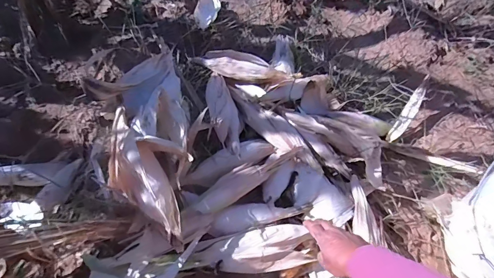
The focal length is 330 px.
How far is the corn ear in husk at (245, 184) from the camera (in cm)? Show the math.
Endpoints: (201, 213), (296, 146)
Real span ~ 23.6 cm
Span in the image = sqrt((296 - 201)**2 + (213 - 146)**2) = 116 px
Depth = focal length * real span / span in the image = 330 * 23.6 / 116 = 67.1 cm
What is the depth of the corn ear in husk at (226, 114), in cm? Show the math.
Endpoints: (208, 80), (239, 151)
Real span ~ 17.5 cm
Span in the image = sqrt((239 - 208)**2 + (151 - 80)**2) = 77 px
Depth = focal length * real span / span in the image = 330 * 17.5 / 77 = 75.0 cm
